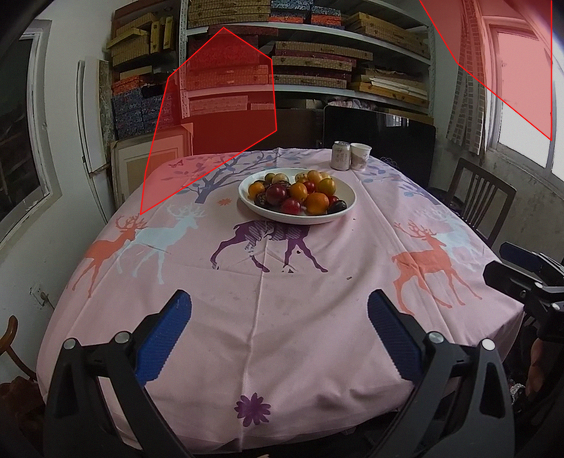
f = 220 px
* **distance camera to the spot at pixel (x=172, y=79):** 119.8 cm.
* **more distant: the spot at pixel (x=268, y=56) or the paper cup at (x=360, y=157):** The spot at pixel (x=268, y=56).
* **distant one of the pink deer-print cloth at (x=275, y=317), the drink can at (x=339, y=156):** The drink can.
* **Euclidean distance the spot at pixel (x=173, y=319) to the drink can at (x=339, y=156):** 68.3 cm.
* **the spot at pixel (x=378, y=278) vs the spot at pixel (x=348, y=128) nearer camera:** The spot at pixel (x=378, y=278).
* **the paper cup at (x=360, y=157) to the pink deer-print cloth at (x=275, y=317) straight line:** 60.2 cm.
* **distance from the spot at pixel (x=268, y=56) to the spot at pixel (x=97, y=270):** 153.7 cm.
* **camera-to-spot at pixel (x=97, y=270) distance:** 26.9 cm.
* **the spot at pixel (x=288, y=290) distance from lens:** 27.9 cm.
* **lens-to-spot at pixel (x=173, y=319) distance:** 8.7 cm.
